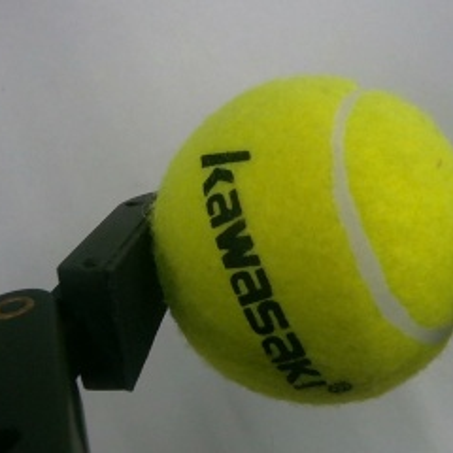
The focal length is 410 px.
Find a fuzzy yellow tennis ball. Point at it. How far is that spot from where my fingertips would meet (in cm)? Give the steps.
Where the fingertips would meet: pixel (313, 250), depth ≈ 11.2 cm
Fuzzy yellow tennis ball: pixel (316, 216), depth ≈ 6.7 cm
Forward = object depth − fingertip depth = 6.7 − 11.2 = -4.5 cm
Right of the fingertips ≈ -0.3 cm
Down from the fingertips ≈ -0.8 cm
Straight-line distance = √(forward² + right² + down²) = √((-4.5)² + (-0.3)² + (-0.8)²) = 4.6 cm
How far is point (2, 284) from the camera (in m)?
0.185
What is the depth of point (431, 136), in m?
0.078
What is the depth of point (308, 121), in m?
0.071
